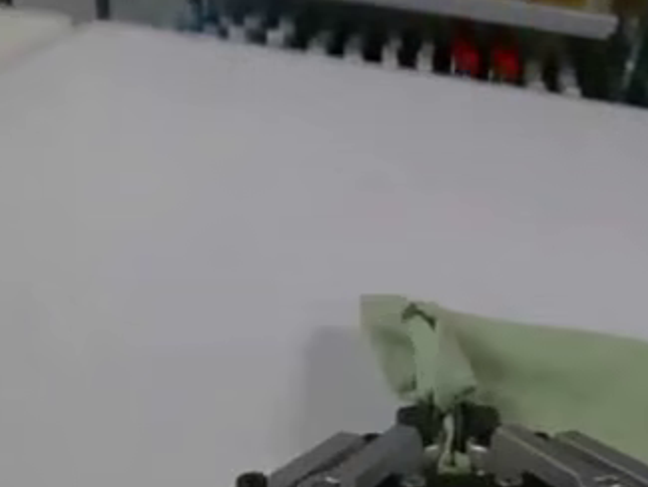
[INFO] the spot at pixel <585, 322> depth value (mm): 299
[INFO] depth of the spot at pixel <276, 366> (mm): 267
[INFO] farther of the spot at pixel <447, 284> and the spot at pixel <357, 358>: spot at pixel <447, 284>
[INFO] camera-to-spot at pixel <429, 236> distance (mm): 353
[INFO] range to the spot at pixel <389, 200> (mm): 383
[INFO] the spot at pixel <453, 68> camera range (mm): 1286
